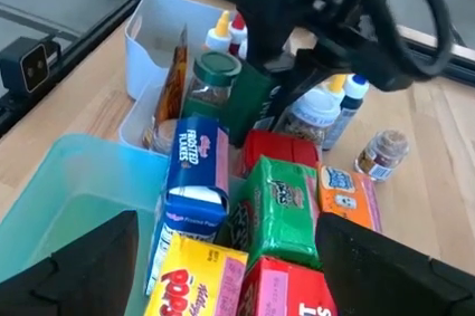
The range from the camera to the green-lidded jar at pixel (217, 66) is 333 mm.
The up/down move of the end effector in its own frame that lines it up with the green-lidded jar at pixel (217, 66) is 24 mm up.
